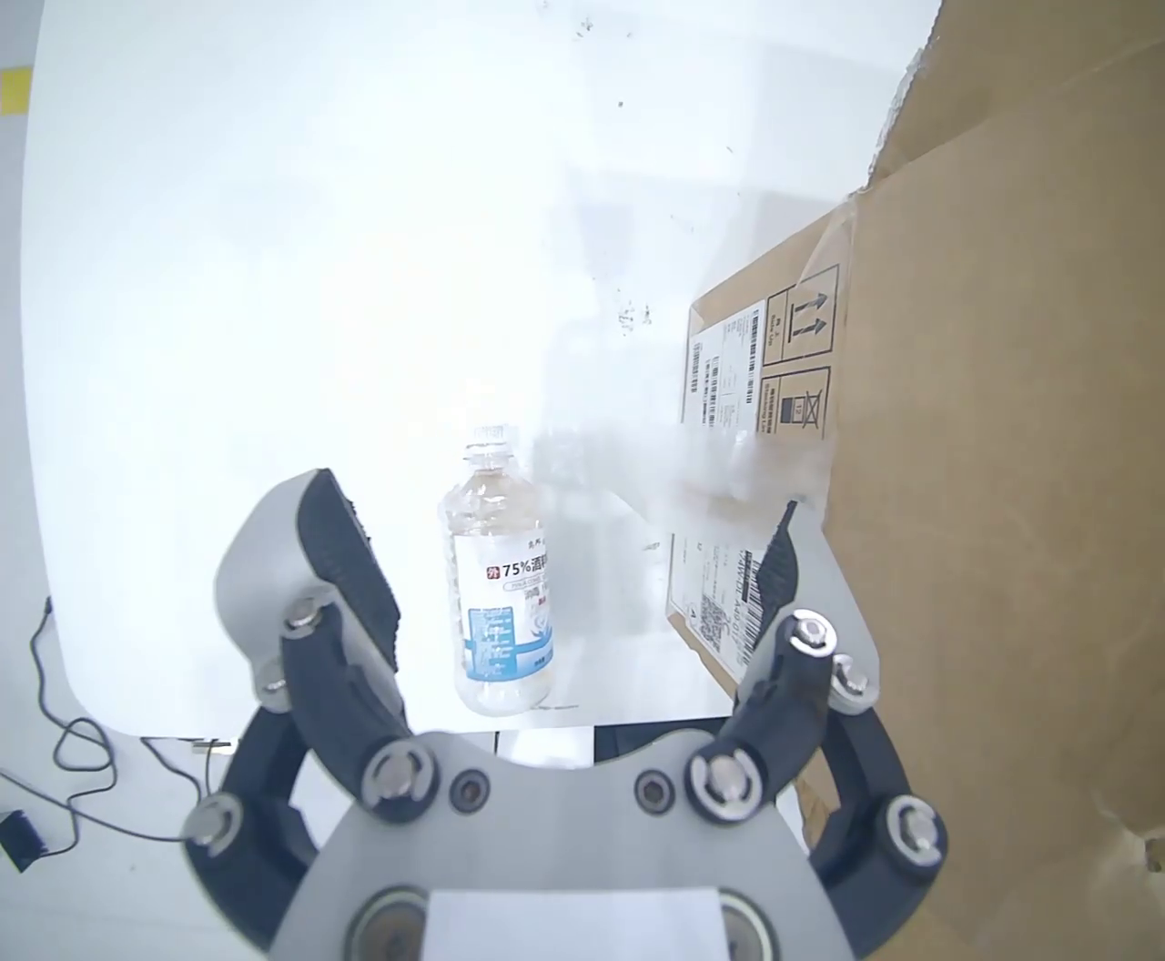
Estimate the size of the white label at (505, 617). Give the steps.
True size ≈ 8.8 cm
Edge pixels: (499, 536), (510, 680)
Size in pixels = √((510 - 499)² + (680 - 536)²) = 144 px
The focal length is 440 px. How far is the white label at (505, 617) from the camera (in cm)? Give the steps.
Depth = focal length × true size / size in pixels = 440 × 8.8 / 144 = 26.9 cm
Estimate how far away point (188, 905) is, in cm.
91.0
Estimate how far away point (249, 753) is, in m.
0.072
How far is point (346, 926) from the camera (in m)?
0.046
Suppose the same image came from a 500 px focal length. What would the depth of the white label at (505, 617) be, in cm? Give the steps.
Depth = focal length × true size / size in pixels = 500 × 8.8 / 144 = 30.6 cm
